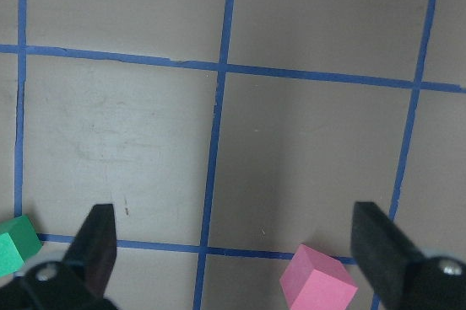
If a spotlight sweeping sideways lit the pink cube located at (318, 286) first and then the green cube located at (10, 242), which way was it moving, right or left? Left
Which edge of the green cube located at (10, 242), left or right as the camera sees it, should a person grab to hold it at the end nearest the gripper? Right
